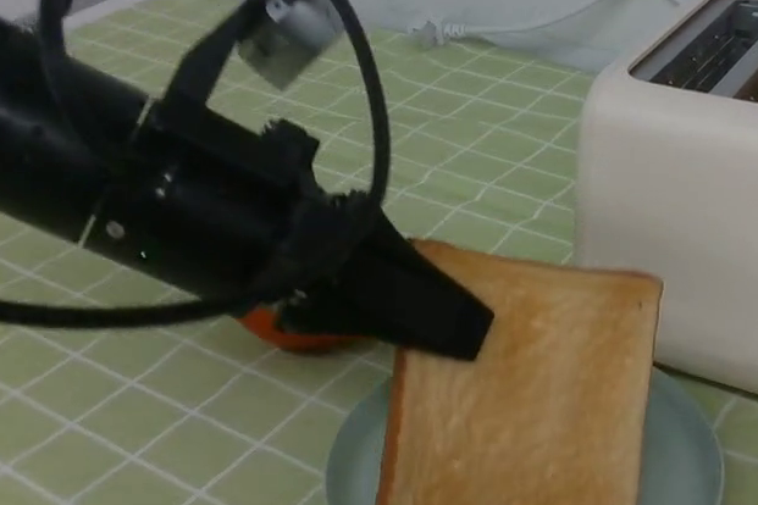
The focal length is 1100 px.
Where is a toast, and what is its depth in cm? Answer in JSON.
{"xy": [518, 423], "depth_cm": 44.6}
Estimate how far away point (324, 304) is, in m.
0.405
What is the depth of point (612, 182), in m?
0.537
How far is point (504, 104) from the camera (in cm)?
92.1
